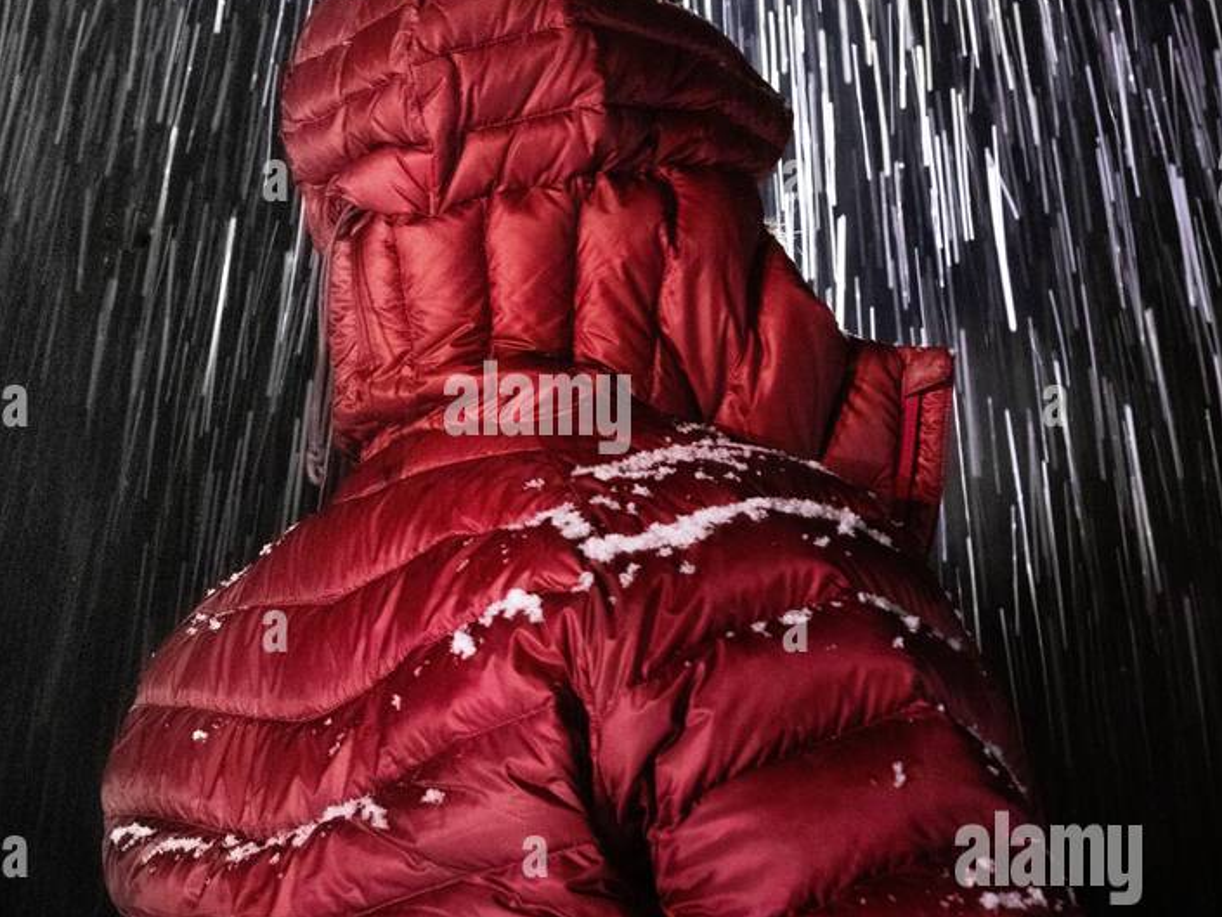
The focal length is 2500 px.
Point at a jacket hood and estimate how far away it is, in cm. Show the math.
Pixel: (572, 205)
Edges: (307, 23), (938, 465)
Apparent size = √((938 − 307)² + (465 − 23)²) = 770 px
True size ≈ 41.9 cm
Distance from the camera = focal length × true size / apparent size = 2500 × 41.9 / 770 = 136.0 cm
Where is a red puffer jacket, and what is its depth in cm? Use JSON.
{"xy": [611, 877], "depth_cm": 105.6}
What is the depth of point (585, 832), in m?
1.048
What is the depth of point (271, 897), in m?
1.103
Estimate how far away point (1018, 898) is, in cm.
106.9
